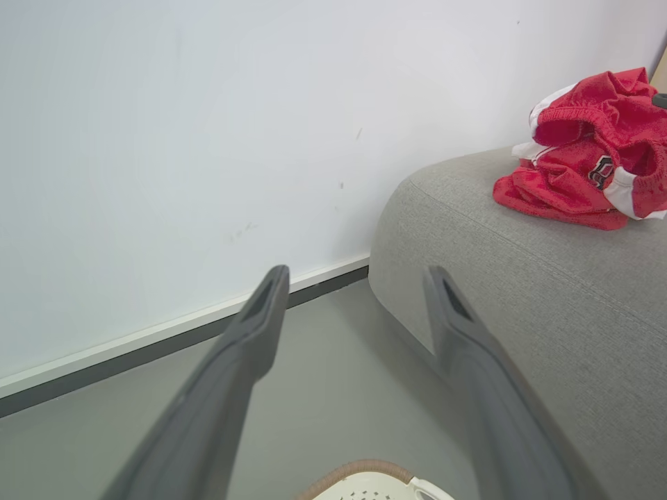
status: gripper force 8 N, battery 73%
(1) For this image, is the clothing at (595,153) less than 0.2 metres away from the camera? (Y/N)
Solution: N
(2) the point at (479,418) further than 0.04 metres from cam
(Y/N)
Solution: Y
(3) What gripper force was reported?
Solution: The reported gripper force is 8 N.
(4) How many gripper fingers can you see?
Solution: Two
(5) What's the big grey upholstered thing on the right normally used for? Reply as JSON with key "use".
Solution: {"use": "sitting"}
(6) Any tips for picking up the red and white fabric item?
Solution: Pinch a fold, lift gently
